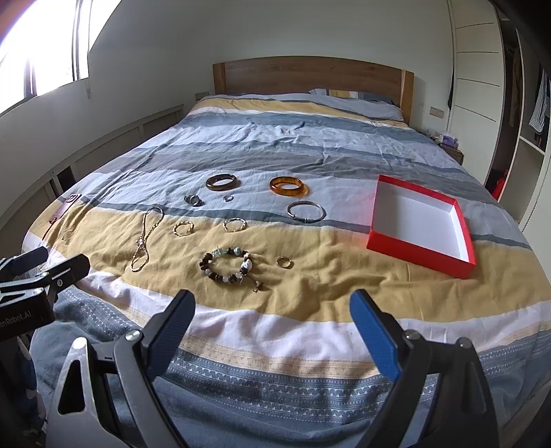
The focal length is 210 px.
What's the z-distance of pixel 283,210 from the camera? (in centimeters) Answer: ~39.3 cm
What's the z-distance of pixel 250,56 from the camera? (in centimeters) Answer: ~143.7 cm
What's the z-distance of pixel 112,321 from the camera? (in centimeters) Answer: ~20.2 cm
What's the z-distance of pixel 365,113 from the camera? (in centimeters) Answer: ~129.0 cm
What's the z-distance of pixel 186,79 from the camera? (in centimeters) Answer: ~165.8 cm
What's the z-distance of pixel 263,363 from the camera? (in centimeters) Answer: ~18.7 cm
